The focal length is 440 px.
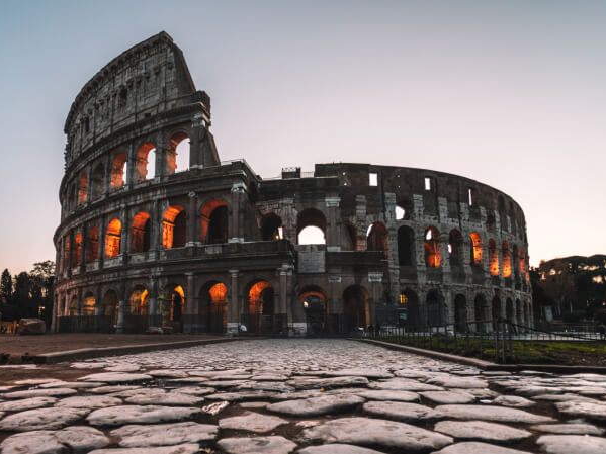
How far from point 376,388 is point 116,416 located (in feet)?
6.13

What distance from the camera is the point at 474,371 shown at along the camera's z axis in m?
4.62

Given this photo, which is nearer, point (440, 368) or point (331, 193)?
point (440, 368)

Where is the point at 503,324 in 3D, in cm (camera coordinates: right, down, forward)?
(246, 119, 520)

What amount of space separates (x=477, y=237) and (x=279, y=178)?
1548 cm

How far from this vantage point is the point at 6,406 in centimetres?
269

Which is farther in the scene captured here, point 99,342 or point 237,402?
point 99,342

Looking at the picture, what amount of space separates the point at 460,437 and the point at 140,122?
29430mm

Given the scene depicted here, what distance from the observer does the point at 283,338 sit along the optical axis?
2013cm

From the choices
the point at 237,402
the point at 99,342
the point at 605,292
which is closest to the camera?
the point at 237,402

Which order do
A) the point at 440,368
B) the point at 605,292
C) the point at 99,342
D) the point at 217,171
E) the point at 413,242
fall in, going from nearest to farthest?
1. the point at 440,368
2. the point at 99,342
3. the point at 217,171
4. the point at 413,242
5. the point at 605,292

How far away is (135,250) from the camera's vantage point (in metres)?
28.0

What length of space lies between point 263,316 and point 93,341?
12960 mm

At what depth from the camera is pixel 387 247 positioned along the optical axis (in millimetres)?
29230

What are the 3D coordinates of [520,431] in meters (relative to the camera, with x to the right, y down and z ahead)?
(1.00, 0.94, 1.93)

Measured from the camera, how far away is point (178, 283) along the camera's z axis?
81.8ft

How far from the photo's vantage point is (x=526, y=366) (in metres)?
4.54

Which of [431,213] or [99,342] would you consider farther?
[431,213]

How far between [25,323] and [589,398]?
20.9 meters

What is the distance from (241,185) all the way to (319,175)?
20.4ft

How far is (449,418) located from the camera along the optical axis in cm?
227

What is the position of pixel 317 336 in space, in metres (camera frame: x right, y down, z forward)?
(0.73, 5.39, 21.60)

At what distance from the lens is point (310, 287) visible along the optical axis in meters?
26.0
